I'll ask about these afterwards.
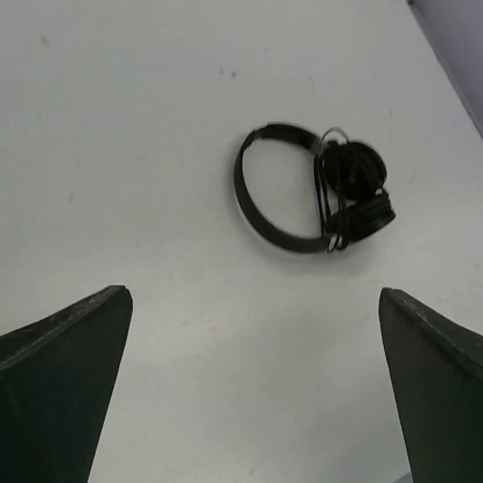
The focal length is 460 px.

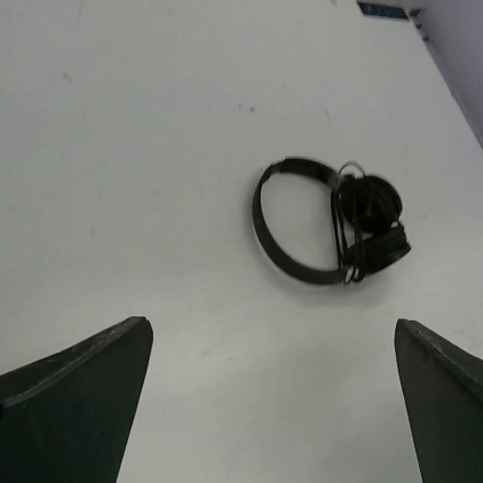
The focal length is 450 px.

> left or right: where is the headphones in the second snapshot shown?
Right
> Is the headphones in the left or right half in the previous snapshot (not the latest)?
Right
